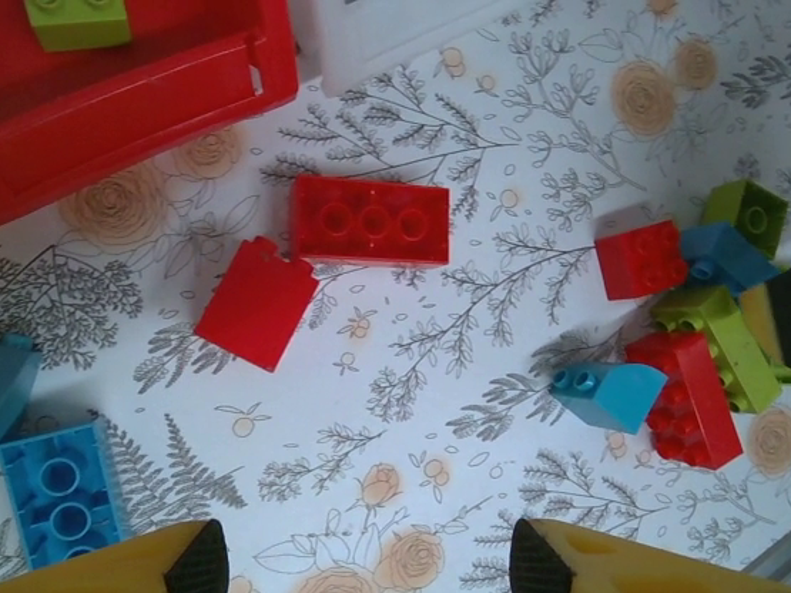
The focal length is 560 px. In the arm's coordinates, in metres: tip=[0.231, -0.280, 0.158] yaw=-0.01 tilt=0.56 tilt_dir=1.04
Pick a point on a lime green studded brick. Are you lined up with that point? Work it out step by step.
Lime green studded brick: pixel (66, 24)
Going straight down, the gripper lands at: (263, 437)
Offset right in the picture ≈ -0.069 m
Offset up in the picture ≈ 0.149 m
Picture right, in the arm's axes = (cos(yaw), sin(yaw)) = (cos(-0.01), sin(-0.01)) = (1.000, -0.010)
Picture up, in the arm's axes = (-sin(yaw), cos(yaw)) = (0.010, 1.000)
Move = offset right · picture right + offset up · picture up = -0.069 · (1.000, -0.010) + 0.149 · (0.010, 1.000) = (-0.068, 0.150) m
New position = tip + move = (0.231, -0.280) + (-0.068, 0.150) = (0.163, -0.130) m
Length of the move = √((-0.068)² + 0.150²) = 0.165 m
Lined up (within 0.02 m)? 0.165 ≥ 0.02, so no
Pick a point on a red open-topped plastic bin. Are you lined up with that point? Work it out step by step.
Red open-topped plastic bin: pixel (9, 124)
Going straight down, the gripper lands at: (263, 437)
Offset right in the picture ≈ -0.080 m
Offset up in the picture ≈ 0.103 m
Picture right, in the arm's axes = (cos(yaw), sin(yaw)) = (cos(-0.01), sin(-0.01)) = (1.000, -0.010)
Picture up, in the arm's axes = (-sin(yaw), cos(yaw)) = (0.010, 1.000)
Move = offset right · picture right + offset up · picture up = -0.080 · (1.000, -0.010) + 0.103 · (0.010, 1.000) = (-0.079, 0.104) m
New position = tip + move = (0.231, -0.280) + (-0.079, 0.104) = (0.152, -0.176) m
Length of the move = √((-0.079)² + 0.104²) = 0.131 m
Lined up (within 0.02 m)? 0.131 ≥ 0.02, so no
